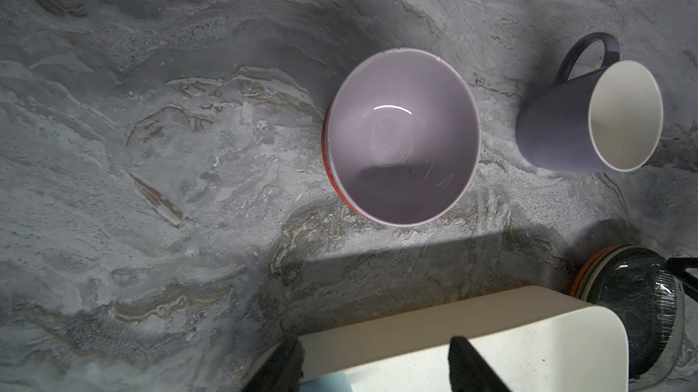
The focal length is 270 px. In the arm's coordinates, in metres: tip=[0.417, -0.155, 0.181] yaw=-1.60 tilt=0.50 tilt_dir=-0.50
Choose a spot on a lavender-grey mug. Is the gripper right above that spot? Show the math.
Lavender-grey mug: at (577, 121)
Going straight down, the gripper lands at: (331, 251)
Gap right in the image ≈ 0.201 m
Gap up in the image ≈ 0.109 m
Image right, in the arm's axes = (cos(yaw), sin(yaw)) = (cos(-1.60), sin(-1.60)) = (-0.029, -1.000)
Image up, in the arm's axes = (-sin(yaw), cos(yaw)) = (1.000, -0.029)
Move = gap right × image right + gap up × image up = 0.201 × (-0.029, -1.000) + 0.109 × (1.000, -0.029) = (0.103, -0.204) m
Target = tip + move = (0.417, -0.155) + (0.103, -0.204) = (0.520, -0.359) m
Length of the move = √(0.103² + (-0.204)²) = 0.229 m
Lined up (within 0.02 m)? 0.229 ≥ 0.02, so no
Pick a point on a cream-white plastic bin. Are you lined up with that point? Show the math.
Cream-white plastic bin: at (550, 341)
Going straight down, the gripper lands at: (331, 251)
Gap right in the image ≈ 0.263 m
Gap up in the image ≈ -0.117 m
Image right, in the arm's axes = (cos(yaw), sin(yaw)) = (cos(-1.60), sin(-1.60)) = (-0.029, -1.000)
Image up, in the arm's axes = (-sin(yaw), cos(yaw)) = (1.000, -0.029)
Move = gap right × image right + gap up × image up = 0.263 × (-0.029, -1.000) + (-0.117) × (1.000, -0.029) = (-0.125, -0.260) m
Target = tip + move = (0.417, -0.155) + (-0.125, -0.260) = (0.292, -0.415) m
Length of the move = √((-0.125)² + (-0.260)²) = 0.288 m
Lined up (within 0.02 m)? 0.288 ≥ 0.02, so no
